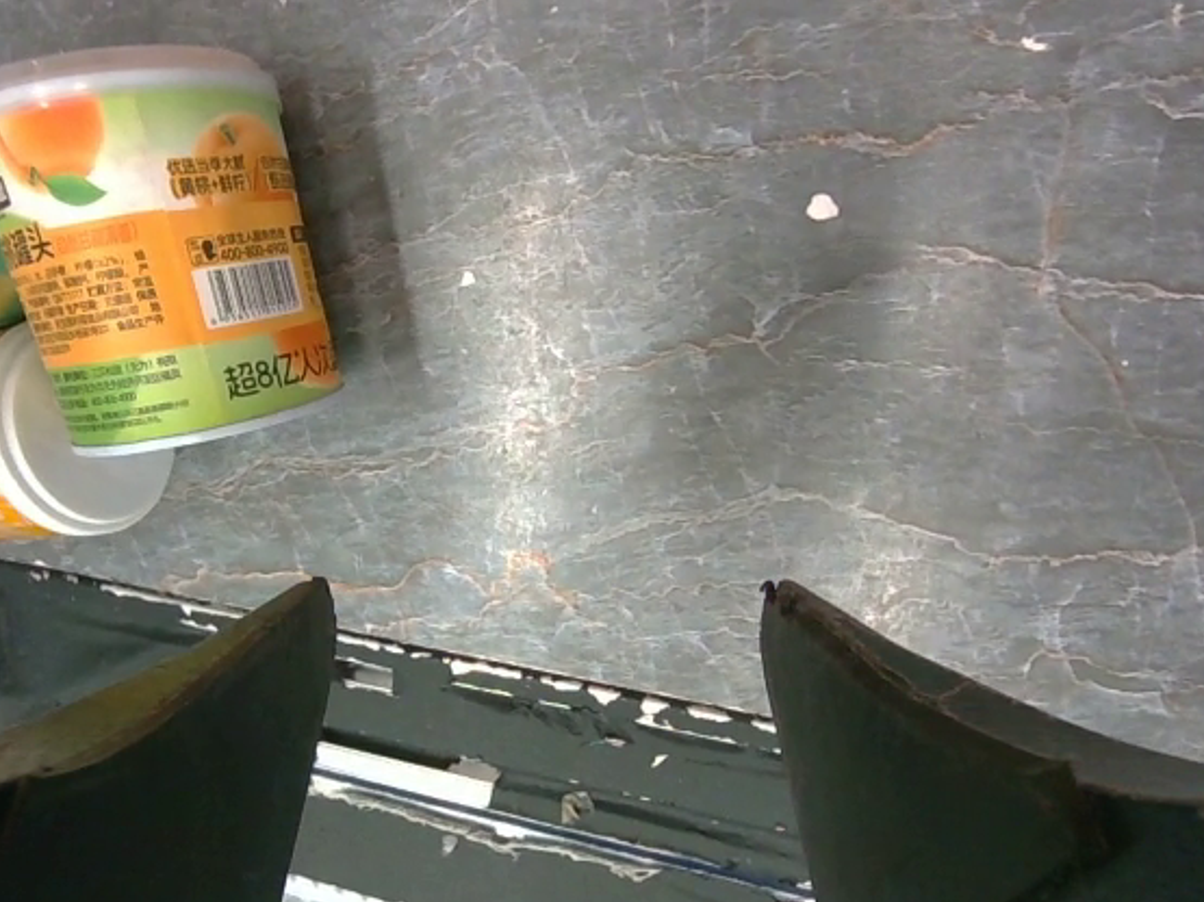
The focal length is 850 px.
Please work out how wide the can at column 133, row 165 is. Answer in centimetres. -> 6.9 cm
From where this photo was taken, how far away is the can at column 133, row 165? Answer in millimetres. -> 186 mm
